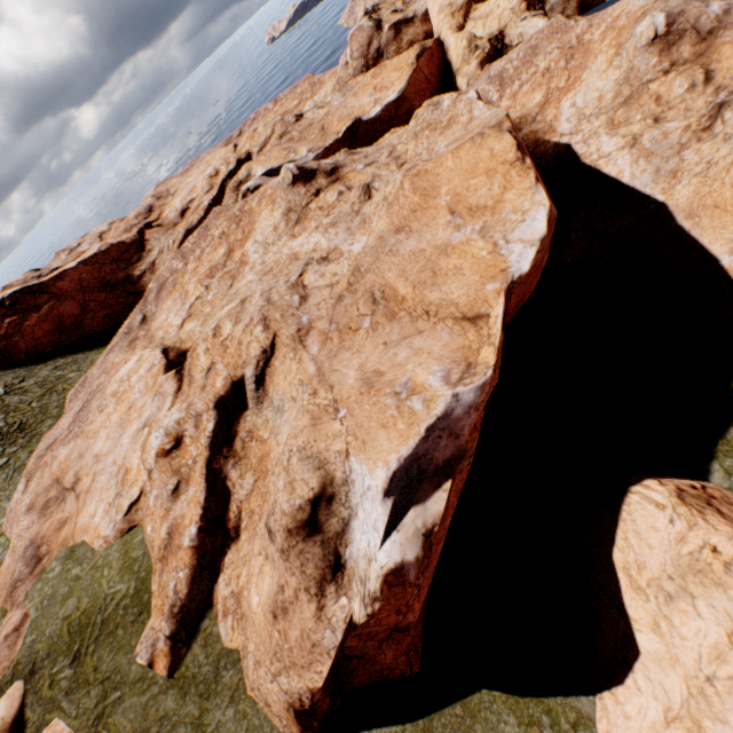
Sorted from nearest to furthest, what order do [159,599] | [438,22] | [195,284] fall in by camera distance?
1. [159,599]
2. [195,284]
3. [438,22]

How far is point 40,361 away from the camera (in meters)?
38.8

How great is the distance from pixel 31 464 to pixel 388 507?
2797cm

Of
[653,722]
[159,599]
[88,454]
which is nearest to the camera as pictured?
[653,722]

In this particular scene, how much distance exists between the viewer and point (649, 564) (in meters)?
12.1

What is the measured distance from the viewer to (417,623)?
13266mm

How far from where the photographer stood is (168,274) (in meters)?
35.4

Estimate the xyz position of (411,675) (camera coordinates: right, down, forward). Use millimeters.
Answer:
(1615, 11021, 13086)

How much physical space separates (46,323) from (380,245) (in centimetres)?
4087

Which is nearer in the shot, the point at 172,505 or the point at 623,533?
the point at 623,533

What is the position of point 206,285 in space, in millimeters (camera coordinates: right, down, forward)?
(-14127, -7140, 32406)

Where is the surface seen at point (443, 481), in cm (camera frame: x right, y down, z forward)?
(264, 392, 1249)

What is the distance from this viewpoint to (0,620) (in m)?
18.4

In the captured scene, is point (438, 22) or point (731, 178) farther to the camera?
point (438, 22)

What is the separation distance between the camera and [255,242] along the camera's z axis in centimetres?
3216

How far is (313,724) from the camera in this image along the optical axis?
12523 mm

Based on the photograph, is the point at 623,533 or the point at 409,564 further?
the point at 623,533

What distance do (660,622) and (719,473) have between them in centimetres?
684

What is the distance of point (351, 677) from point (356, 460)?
25.6 feet

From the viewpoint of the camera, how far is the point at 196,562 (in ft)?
54.5

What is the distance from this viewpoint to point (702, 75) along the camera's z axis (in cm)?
2259

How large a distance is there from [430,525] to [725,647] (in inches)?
336

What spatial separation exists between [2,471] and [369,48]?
66948 mm
